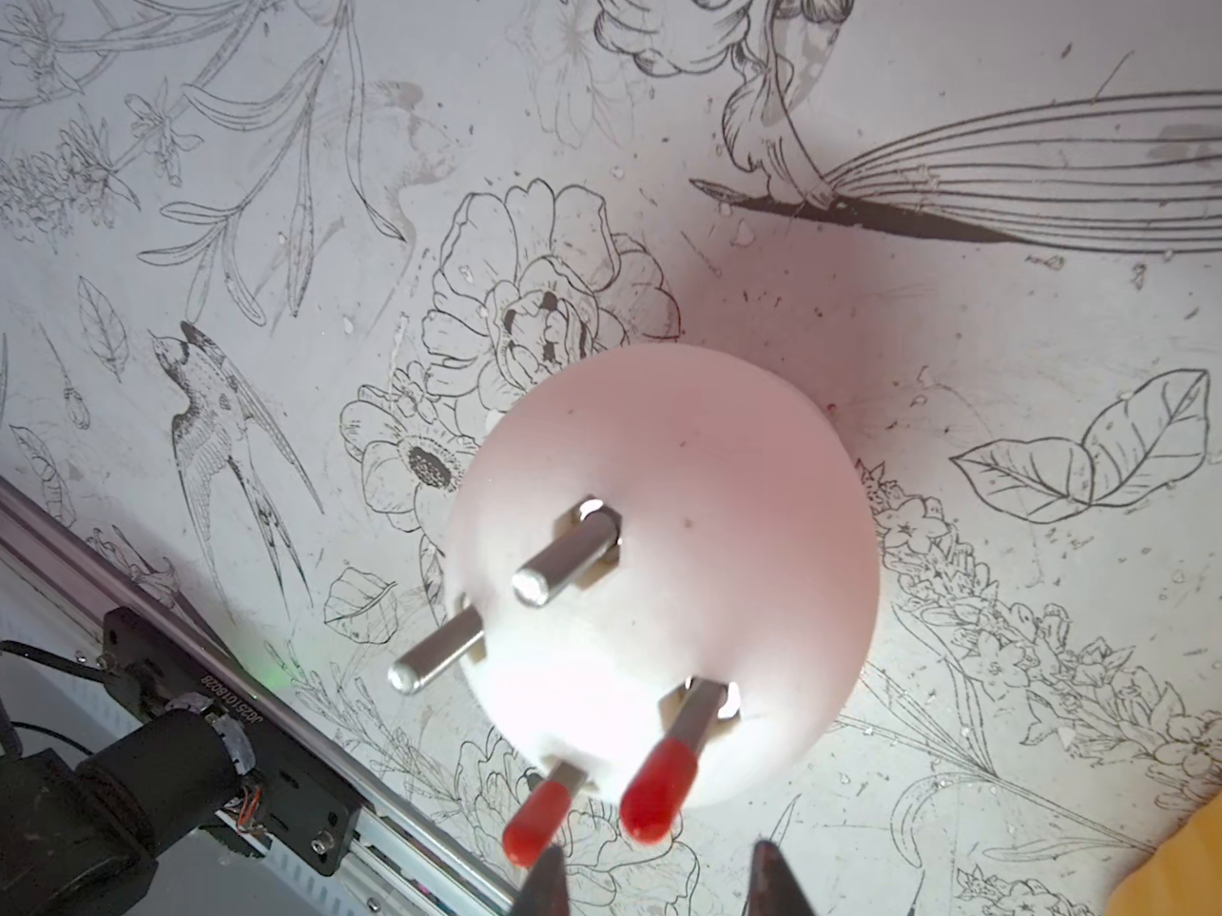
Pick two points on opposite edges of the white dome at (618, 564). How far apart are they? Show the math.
Physical size: about 9.7 cm
Opposite edges: (513, 406), (762, 781)
Size in the image = sqrt((762 - 513)^2 + (781 - 406)^2) = 450 px
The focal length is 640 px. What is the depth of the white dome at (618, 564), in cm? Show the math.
Distance from the camera = focal length * physical size / size in the image = 640 * 9.7 / 450 = 13.8 cm
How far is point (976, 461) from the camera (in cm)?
20.3
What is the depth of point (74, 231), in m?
0.32
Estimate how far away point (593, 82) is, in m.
0.21
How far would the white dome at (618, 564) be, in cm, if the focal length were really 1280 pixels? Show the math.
Distance from the camera = focal length * physical size / size in the image = 1280 * 9.7 / 450 = 27.6 cm
